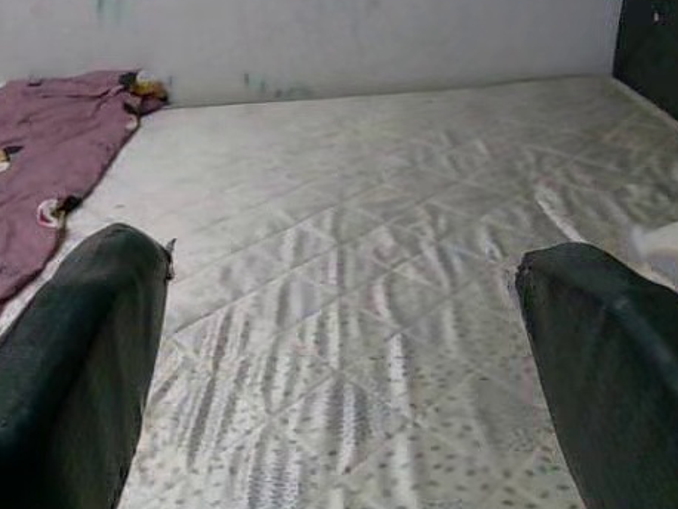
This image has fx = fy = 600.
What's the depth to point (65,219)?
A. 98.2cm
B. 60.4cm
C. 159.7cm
A.
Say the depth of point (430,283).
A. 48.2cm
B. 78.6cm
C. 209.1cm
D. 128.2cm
B.
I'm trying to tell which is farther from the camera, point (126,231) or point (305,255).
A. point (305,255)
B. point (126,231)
A.
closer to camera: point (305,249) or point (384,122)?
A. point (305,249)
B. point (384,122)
A.
